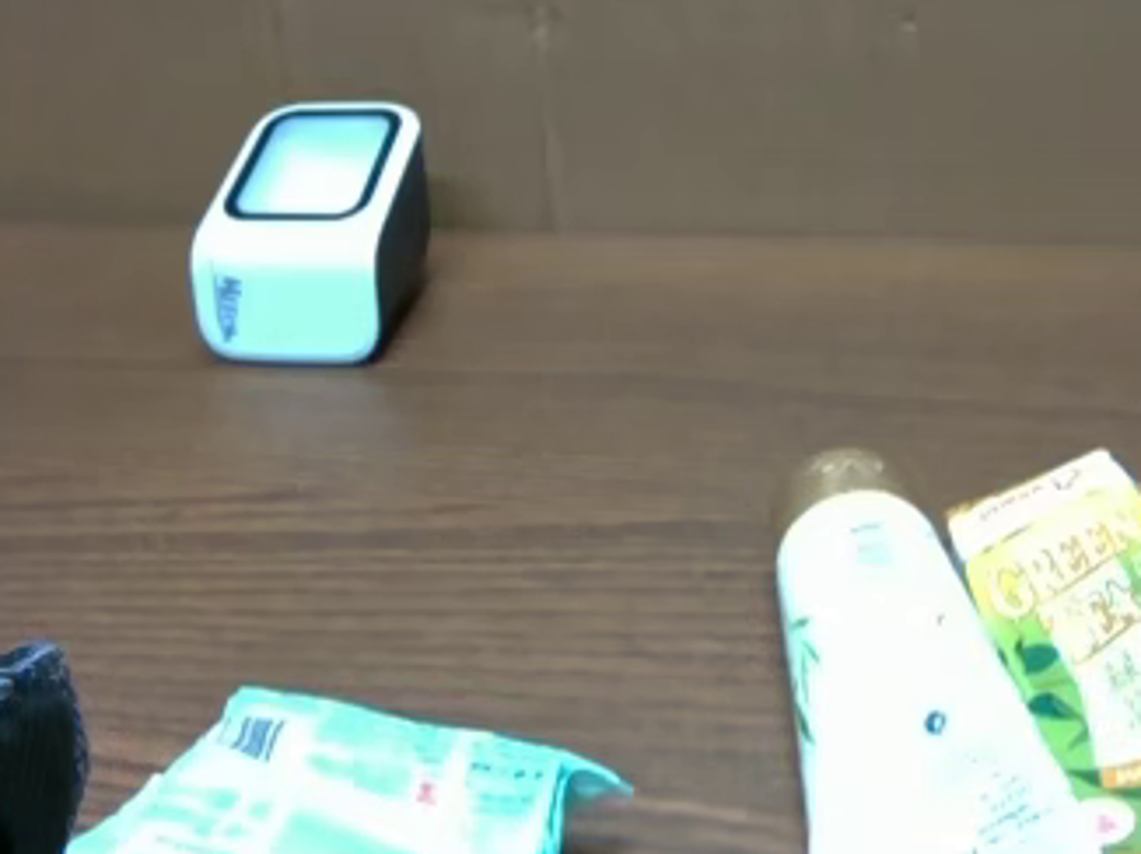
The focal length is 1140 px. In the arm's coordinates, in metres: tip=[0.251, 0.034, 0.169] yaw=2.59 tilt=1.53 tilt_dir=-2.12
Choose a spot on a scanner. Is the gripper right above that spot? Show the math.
Scanner: pixel (309, 239)
Spot straight below the gripper: below the image
Gap right in the image ≈ -0.153 m
Gap up in the image ≈ 0.398 m
Image right, in the arm's axes = (cos(yaw), sin(yaw)) = (cos(2.59), sin(2.59)) = (-0.852, 0.524)
Image up, in the arm's axes = (-sin(yaw), cos(yaw)) = (-0.524, -0.852)
Move = gap right · image right + gap up · image up = -0.153 · (-0.852, 0.524) + 0.398 · (-0.524, -0.852) = (-0.078, -0.419) m
New position = tip + move = (0.251, 0.034) + (-0.078, -0.419) = (0.173, -0.385) m
Length of the move = √((-0.078)² + (-0.419)²) = 0.426 m
Lined up (within 0.02 m)? 0.426 ≥ 0.02, so no
